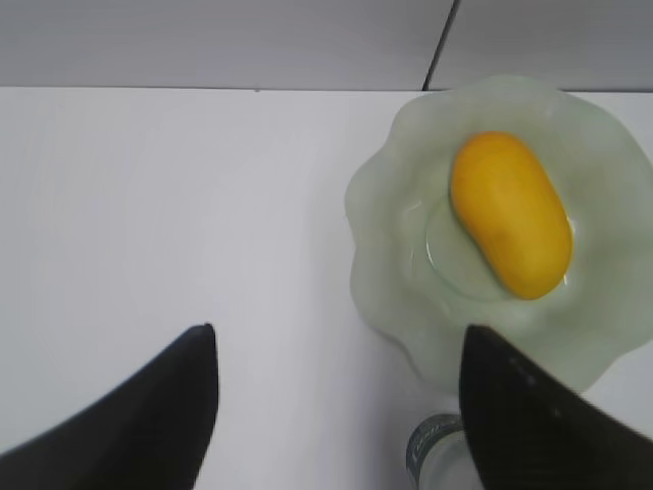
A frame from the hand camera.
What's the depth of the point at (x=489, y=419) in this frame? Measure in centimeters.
10

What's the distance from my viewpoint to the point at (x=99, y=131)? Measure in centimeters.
40

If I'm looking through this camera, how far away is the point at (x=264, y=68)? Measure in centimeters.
37

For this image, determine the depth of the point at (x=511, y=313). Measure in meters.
0.36

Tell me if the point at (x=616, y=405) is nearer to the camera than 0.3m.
No.

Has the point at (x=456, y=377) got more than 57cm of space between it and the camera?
No.

